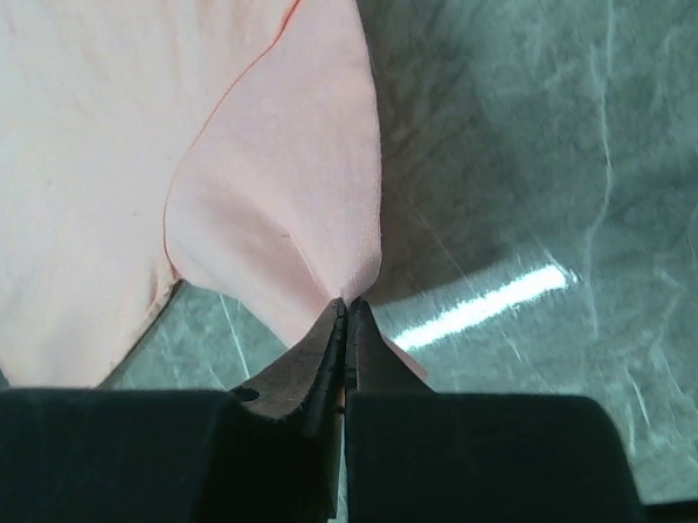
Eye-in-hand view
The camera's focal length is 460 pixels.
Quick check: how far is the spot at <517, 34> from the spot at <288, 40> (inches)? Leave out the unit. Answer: 4.1
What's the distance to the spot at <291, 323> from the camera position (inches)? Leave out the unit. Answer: 10.2
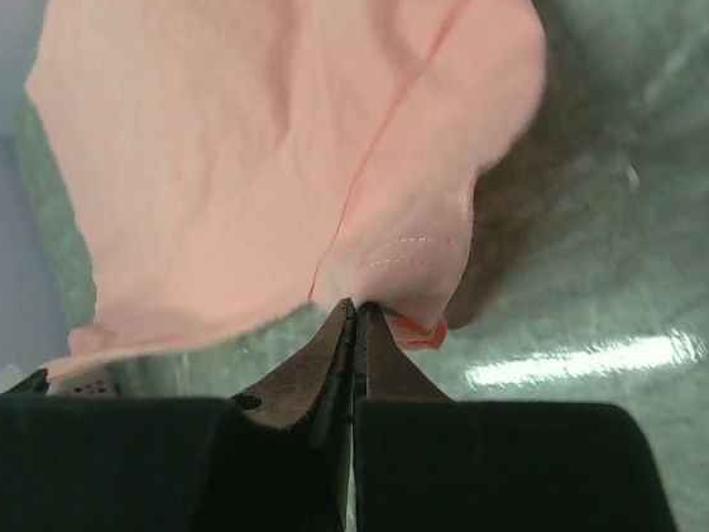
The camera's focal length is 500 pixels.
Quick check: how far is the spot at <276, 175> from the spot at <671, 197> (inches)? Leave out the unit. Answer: 8.6
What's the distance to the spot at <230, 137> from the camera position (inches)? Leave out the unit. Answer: 13.5
